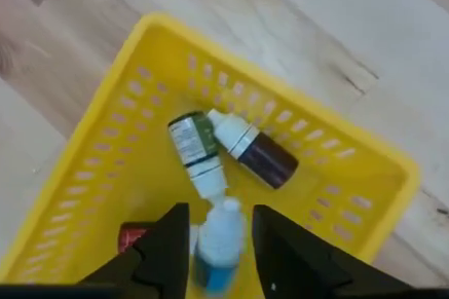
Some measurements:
Question: The white cap at [234, 133]: how far in front of the fingers, along the direction the hand points? Reply in plain English.
Answer: In the gripper's forward direction, the gap from the tips to the white cap at [234, 133] measures 56 mm.

Question: Where does the bottle at [250, 145] sit relative to the end effector, in its frame, along all three axes? Reply in plain English.
Answer: The displacement from the fingertips to the bottle at [250, 145] in the end-effector frame is 17 mm right, 8 mm up and 54 mm forward.

Question: hmm, the white cap at [234, 133]... left of my hand or right? Reply in plain English.
Answer: With respect to the fingers, the white cap at [234, 133] is located on the right.

Question: Teleop question: on the wrist feed, do I drive up or down to aim at the white cap at [234, 133]? Reply in plain English.
Answer: To point straight at the white cap at [234, 133], the robot's hand shifts in its camera picture up.

